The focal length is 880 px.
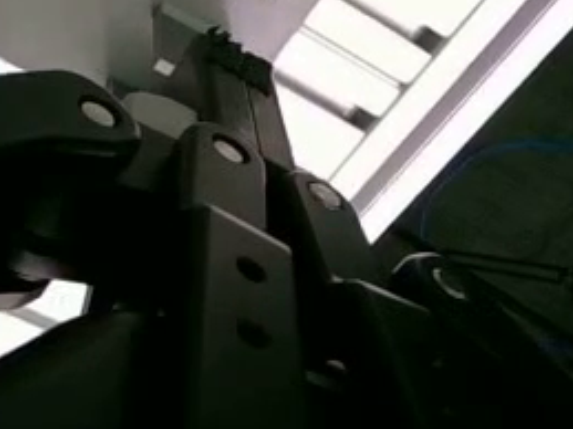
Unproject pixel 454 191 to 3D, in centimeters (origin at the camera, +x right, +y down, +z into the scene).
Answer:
(25.6, -3.8, 141.7)

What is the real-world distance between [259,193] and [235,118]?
0.03 metres

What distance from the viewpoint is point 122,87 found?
316 millimetres

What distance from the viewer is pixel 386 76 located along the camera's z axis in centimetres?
34.0

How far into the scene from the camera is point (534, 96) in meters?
1.33

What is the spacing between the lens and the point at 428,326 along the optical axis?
0.11m

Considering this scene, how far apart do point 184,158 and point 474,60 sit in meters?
0.24

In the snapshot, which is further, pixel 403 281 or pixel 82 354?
pixel 403 281

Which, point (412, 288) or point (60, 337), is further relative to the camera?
point (412, 288)

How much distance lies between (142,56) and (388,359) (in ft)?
0.78

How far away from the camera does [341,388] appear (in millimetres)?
99

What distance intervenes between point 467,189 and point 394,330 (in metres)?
1.34

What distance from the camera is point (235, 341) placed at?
0.282 ft

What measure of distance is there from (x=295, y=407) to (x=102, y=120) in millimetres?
52

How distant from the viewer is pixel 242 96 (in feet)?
0.52

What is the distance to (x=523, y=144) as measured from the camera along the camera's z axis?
137.6 cm

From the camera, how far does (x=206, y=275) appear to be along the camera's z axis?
9.3 centimetres

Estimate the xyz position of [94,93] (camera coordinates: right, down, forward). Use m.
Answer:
(-0.027, -0.017, 0.118)

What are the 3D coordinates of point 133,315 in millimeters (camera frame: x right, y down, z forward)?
(-16, 11, 92)

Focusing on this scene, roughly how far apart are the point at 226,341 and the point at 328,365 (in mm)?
21
